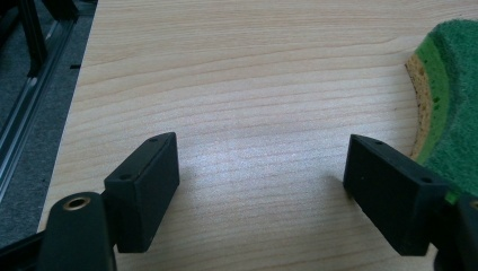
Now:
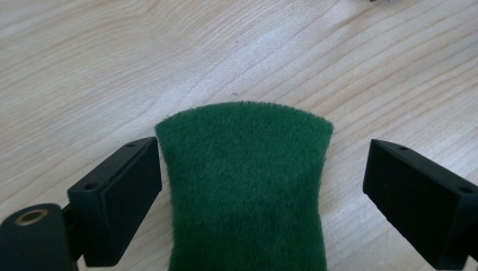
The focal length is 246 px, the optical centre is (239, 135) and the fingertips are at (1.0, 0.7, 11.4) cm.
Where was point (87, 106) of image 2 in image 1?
[330, 24]
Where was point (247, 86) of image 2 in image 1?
out of view
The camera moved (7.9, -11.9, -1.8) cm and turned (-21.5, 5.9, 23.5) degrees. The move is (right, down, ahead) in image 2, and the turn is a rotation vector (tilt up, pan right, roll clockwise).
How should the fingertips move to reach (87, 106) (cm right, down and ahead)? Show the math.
Match in image 1: (330, 24)
Lens distortion: small
Without the rotation = (330, 24) rotated by (21.5, -5.9, -23.5) degrees = (238, -144)
Parallax in y = -144 − 106 = -250 px
Pixels from centre = -144 − 135 = -279 px
Depth = (focal length × move down − pixels from centre × move ahead) / parallax = (246 × (-11.9) − (-279) × (-1.8)) / (-250) = (-2927.4 − 502.2) / (-250) = -3429.6 / (-250) = 13.7 cm
Right of the camera = (x − centre x) × depth / focal length = (87 − 239) × 13.7 / 246 = -8.5 cm
Down from the camera = (y − centre y) × depth / focal length = (106 − 135) × 13.7 / 246 = -1.6 cm
Offset = (right, down, depth) − fingertips = (-8.5, -1.6, 13.7) − (1.0, 0.7, 11.4) = (-9.5, -2.3, 2.3) cm
Would the fingertips close on that exact spot? no
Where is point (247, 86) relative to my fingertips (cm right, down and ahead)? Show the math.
Match in image 1: out of view, so can't triangulate
Depth by eye ≈ 13.5 cm
Right of the camera = (x − centre x) × depth / focal length = (247 − 239) × 13.5 / 246 = 0.4 cm
Down from the camera = (y − centre y) × depth / focal length = (86 − 135) × 13.5 / 246 = -2.7 cm
Offset = (right, down, depth) − fingertips = (0.4, -2.7, 13.5) − (1.0, 0.7, 11.4) = (-0.6, -3.4, 2.1) cm
Would the fingertips close on that exact spot? no
